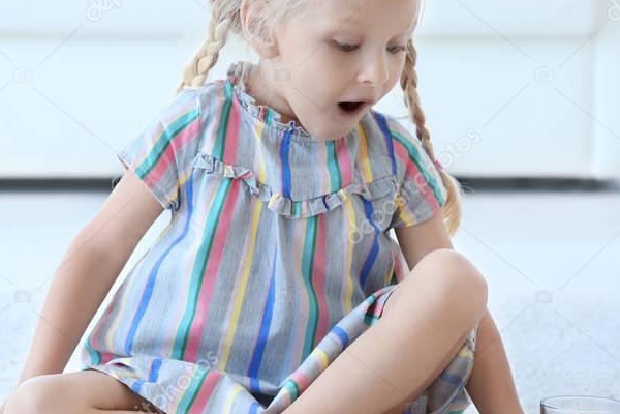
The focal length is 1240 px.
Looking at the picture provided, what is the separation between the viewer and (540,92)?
241cm

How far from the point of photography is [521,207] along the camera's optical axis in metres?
2.37

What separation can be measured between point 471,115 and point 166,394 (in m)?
1.63

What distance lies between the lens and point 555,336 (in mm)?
1354

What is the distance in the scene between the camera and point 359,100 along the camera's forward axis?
0.93 metres

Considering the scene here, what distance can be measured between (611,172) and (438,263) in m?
1.66

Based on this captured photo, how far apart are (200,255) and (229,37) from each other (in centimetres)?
20

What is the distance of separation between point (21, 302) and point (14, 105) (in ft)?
3.11

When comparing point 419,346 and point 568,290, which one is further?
point 568,290

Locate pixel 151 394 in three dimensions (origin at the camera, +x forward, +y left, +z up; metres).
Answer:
(0.89, 0.11, -0.13)

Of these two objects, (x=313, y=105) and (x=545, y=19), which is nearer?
(x=313, y=105)

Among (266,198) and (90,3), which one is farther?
(90,3)

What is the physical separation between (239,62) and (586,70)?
4.95 ft

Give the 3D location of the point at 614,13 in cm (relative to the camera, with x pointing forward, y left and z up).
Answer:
(241, -59, 38)

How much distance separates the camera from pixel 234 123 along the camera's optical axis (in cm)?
99

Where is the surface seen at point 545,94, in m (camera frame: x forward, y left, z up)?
(2.42, -0.46, 0.22)

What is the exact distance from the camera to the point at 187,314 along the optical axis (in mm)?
933

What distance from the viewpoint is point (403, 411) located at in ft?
3.05

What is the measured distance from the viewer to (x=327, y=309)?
3.11ft

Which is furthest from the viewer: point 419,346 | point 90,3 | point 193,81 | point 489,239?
point 90,3

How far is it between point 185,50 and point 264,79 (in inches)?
56.0

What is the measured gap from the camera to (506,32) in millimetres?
2402

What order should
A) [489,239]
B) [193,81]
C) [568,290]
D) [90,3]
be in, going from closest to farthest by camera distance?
[193,81] < [568,290] < [489,239] < [90,3]
